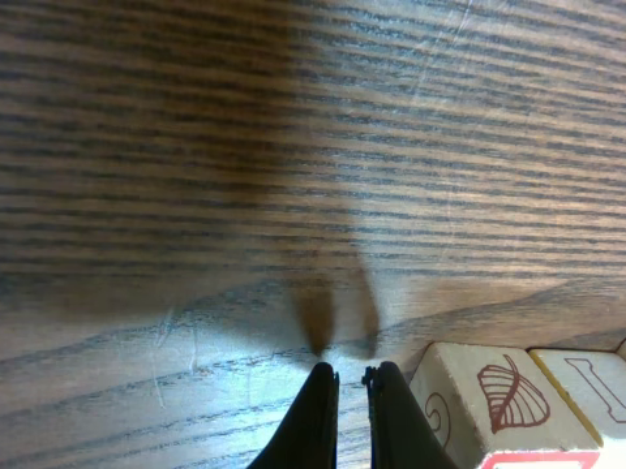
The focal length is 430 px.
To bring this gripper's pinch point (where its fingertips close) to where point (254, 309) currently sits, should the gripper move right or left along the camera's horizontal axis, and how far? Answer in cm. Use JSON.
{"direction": "left", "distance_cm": 1.9}

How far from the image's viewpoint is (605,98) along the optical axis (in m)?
0.077

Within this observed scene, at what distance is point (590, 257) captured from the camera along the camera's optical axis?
0.314 ft

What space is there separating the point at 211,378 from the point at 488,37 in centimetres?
8.9

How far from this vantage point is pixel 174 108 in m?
0.069

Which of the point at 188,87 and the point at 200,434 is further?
the point at 200,434

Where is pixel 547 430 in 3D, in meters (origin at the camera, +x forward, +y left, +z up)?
(0.086, -0.050, -0.042)

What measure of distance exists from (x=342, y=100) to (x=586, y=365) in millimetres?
95

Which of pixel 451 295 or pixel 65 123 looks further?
pixel 451 295

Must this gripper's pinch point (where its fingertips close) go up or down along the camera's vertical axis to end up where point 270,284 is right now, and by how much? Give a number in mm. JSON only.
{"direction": "up", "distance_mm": 24}

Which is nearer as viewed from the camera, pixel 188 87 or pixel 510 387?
pixel 188 87

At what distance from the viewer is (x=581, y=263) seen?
96 millimetres

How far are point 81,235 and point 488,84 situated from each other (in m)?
0.077

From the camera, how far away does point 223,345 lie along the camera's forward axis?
0.094 meters

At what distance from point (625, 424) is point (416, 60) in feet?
0.308

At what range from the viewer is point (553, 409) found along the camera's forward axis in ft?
0.303

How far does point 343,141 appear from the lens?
75mm

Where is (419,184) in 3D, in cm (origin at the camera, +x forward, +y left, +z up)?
(8.1, -2.1, 1.0)

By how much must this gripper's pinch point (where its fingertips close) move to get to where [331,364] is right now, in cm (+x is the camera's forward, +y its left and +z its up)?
(0.6, 0.3, 0.3)

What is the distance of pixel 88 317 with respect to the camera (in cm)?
8.6

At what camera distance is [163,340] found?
0.300 feet

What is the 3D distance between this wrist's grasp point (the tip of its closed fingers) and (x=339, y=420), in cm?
2.3

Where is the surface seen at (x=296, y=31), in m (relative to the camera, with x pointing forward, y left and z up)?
(0.066, 0.002, 0.031)

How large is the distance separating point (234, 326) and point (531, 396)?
0.230ft

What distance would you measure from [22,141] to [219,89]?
0.103ft
